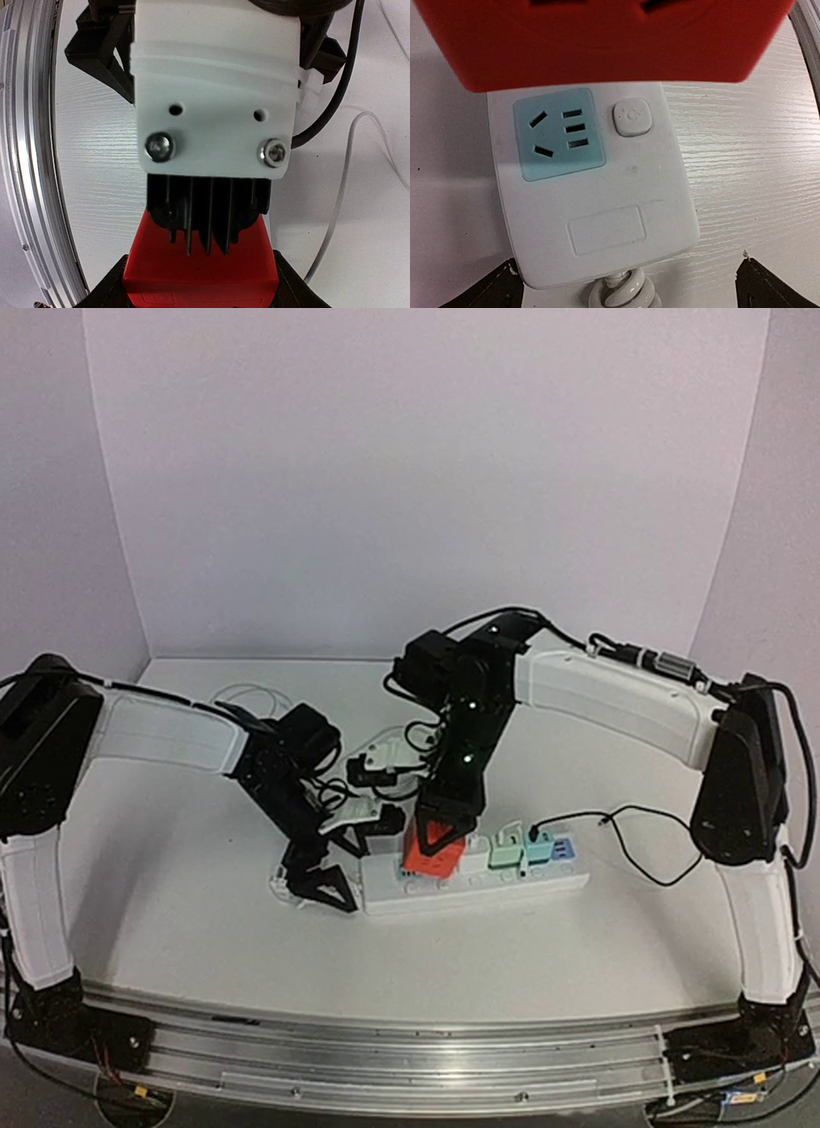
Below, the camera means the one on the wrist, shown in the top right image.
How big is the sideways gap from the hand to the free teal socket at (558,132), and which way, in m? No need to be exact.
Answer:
Just about 0.03 m left.
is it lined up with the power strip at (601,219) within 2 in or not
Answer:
Yep
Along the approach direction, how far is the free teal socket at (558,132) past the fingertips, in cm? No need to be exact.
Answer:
Roughly 3 cm ahead of the tips.
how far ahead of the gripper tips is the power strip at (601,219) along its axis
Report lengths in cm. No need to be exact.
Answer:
1 cm forward.
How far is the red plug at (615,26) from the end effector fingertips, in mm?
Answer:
Something like 92 mm.
